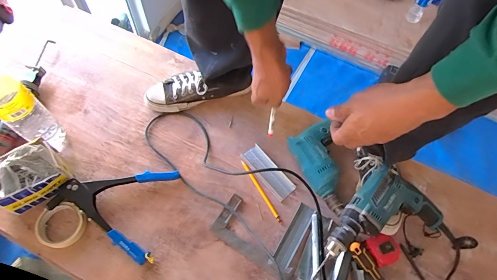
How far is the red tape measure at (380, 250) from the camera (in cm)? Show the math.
Endpoints: (376, 235), (393, 263)
Actual span: about 7.1 cm
Apparent span = sqrt((393 - 376)^2 + (263 - 235)^2) = 33 px
Focal length: about 300 px
Distance from the camera = focal length * actual span / apparent span = 300 * 7.1 / 33 = 64.5 cm
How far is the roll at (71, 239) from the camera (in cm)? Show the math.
Endpoints: (34, 225), (86, 225)
Actual span: about 11.0 cm
Apparent span = 86 - 34 = 52 px
Distance from the camera = focal length * actual span / apparent span = 300 * 11.0 / 52 = 63.5 cm
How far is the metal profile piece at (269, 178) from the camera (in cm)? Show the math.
Endpoints: (247, 150), (288, 195)
Actual span: about 15.0 cm
Apparent span = sqrt((288 - 247)^2 + (195 - 150)^2) = 61 px
Distance from the camera = focal length * actual span / apparent span = 300 * 15.0 / 61 = 73.8 cm
